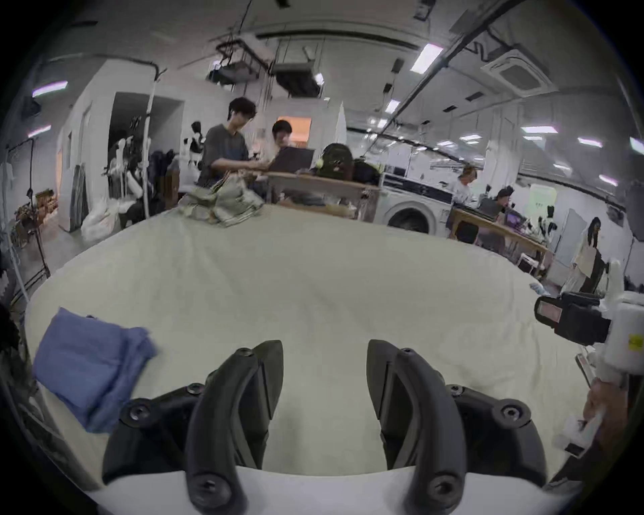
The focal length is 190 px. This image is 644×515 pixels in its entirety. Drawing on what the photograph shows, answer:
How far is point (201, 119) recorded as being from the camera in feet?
10.997

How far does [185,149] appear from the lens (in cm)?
247.8

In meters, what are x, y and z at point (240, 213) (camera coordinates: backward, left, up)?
(-0.680, 0.311, 0.170)

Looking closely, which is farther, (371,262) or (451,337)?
(371,262)

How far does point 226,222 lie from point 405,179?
1.170m

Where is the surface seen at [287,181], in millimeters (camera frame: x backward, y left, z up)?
(-1376, 261, 586)

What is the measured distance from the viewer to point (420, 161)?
6.406 metres

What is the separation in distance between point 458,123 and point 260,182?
8448 mm

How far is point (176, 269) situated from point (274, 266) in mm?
222

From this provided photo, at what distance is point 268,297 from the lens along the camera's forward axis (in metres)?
0.324

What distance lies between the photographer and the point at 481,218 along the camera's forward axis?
1159mm

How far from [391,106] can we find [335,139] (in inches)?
97.48

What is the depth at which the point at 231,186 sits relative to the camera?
2.110 ft

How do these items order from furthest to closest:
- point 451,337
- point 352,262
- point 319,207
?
point 319,207 → point 352,262 → point 451,337

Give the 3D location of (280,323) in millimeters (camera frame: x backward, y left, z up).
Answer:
(-275, 62, -101)

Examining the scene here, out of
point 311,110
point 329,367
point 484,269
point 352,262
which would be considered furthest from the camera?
point 311,110

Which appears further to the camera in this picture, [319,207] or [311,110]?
[311,110]

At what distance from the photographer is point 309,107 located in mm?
4777

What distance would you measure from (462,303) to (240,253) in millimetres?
563

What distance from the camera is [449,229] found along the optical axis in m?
1.327

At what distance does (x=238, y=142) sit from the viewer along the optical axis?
1381 mm

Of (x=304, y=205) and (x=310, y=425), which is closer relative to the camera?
(x=310, y=425)

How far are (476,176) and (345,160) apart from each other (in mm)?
1890
